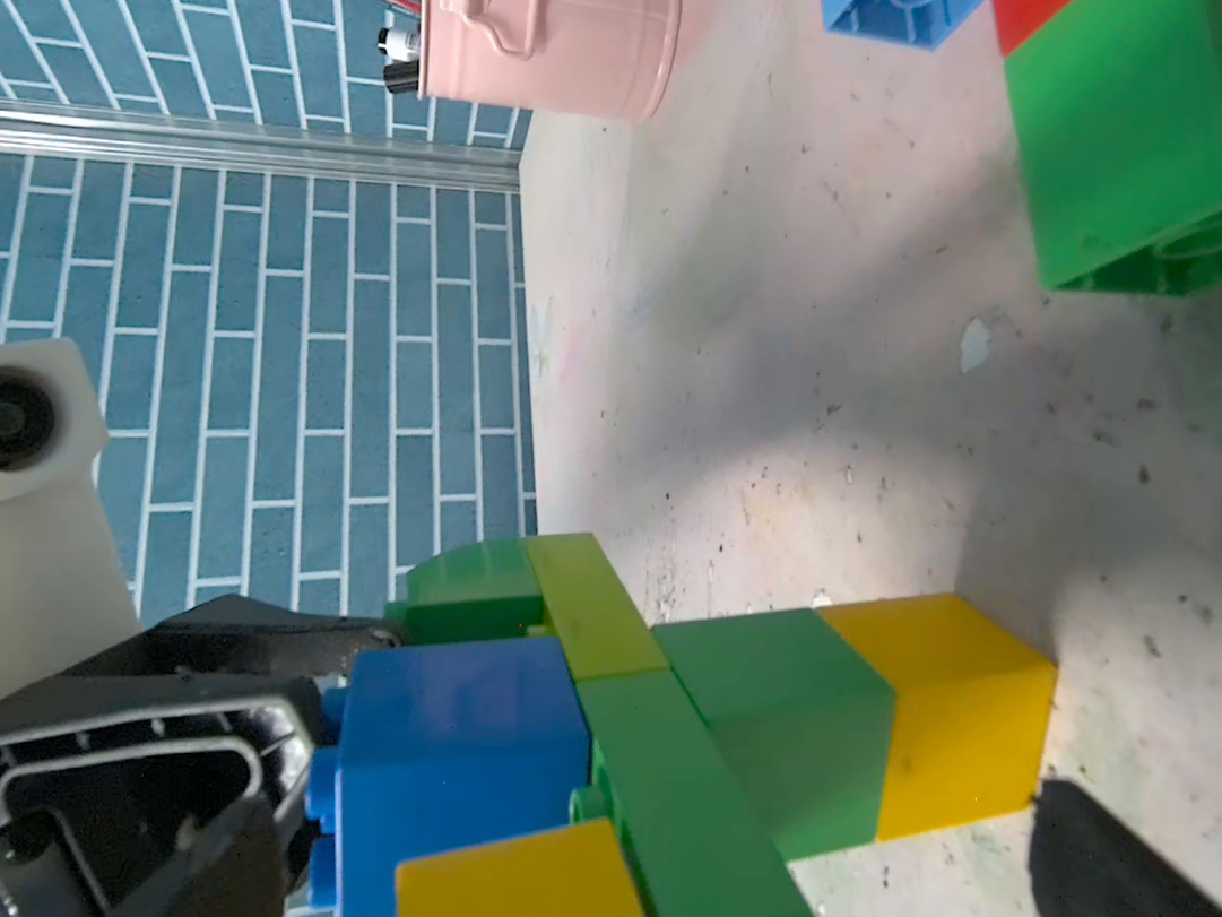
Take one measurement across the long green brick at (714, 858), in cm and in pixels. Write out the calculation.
Real size ~ 1.9 cm
Opposite edges: (639, 888), (769, 838)
Apparent size = sqrt((769 - 639)**2 + (888 - 838)**2) = 139 px
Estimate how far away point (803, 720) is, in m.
0.137
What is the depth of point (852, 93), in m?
0.230
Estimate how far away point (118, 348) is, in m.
0.753
